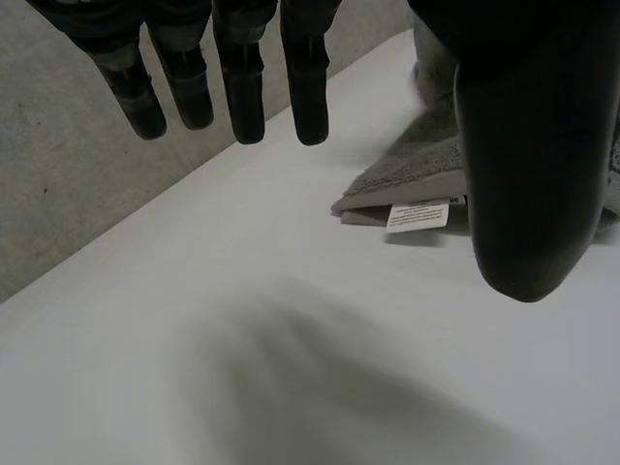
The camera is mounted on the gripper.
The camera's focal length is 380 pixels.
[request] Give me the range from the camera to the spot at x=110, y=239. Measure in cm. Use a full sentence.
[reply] From the viewpoint of this photo, the spot at x=110, y=239 is 57.3 cm away.
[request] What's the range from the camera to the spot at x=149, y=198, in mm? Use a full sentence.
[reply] The estimated depth of the spot at x=149, y=198 from the camera is 661 mm.
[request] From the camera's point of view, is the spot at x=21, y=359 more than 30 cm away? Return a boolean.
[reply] true
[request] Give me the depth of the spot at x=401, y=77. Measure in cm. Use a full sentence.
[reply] From the lens, the spot at x=401, y=77 is about 61.5 cm away.
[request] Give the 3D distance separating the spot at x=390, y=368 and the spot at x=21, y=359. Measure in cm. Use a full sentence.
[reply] The actual distance between the spot at x=390, y=368 and the spot at x=21, y=359 is close to 37.9 cm.
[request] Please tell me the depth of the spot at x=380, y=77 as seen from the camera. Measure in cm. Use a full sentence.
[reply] From the viewpoint of this photo, the spot at x=380, y=77 is 66.5 cm away.
